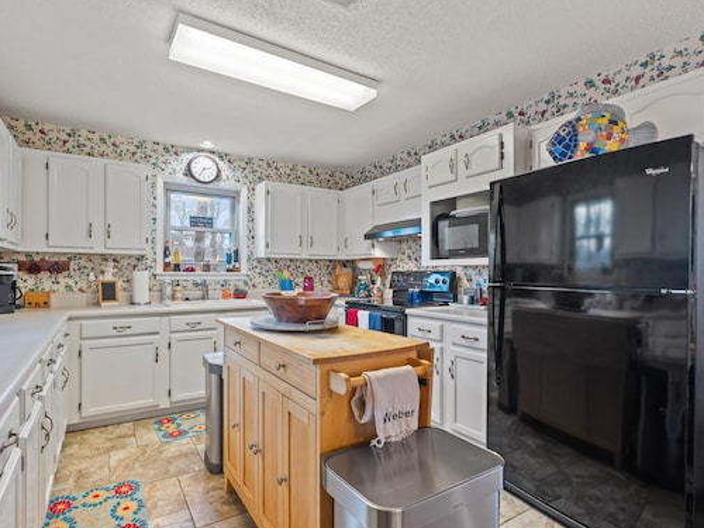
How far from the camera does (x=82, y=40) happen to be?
2005mm

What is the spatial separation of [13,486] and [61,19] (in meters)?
2.08

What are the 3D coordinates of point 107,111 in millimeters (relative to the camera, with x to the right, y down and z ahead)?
(-1932, -1197, 2914)

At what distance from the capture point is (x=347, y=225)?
177 inches

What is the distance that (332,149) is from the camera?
13.2 feet

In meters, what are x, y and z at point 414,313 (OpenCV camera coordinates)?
(0.46, 0.38, 3.01)

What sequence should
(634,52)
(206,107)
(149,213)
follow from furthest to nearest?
(149,213) > (206,107) > (634,52)

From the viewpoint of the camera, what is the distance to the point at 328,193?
449cm

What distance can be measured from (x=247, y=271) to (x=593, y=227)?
3253mm

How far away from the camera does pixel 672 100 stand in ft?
7.05

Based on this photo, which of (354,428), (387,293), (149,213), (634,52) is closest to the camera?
(354,428)

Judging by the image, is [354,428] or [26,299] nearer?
[354,428]

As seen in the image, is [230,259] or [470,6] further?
[230,259]

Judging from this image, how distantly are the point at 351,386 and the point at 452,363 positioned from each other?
5.60 ft

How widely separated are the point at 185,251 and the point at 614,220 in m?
3.58

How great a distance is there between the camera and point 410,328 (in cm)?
306

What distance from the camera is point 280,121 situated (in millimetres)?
3193

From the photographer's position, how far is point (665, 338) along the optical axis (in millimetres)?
1605

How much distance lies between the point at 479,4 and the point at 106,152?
3.24 meters

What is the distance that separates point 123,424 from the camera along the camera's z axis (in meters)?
3.00

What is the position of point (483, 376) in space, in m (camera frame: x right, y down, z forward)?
(0.82, 0.71, 2.54)

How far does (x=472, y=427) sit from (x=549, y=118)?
7.17ft

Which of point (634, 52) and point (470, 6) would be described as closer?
point (470, 6)
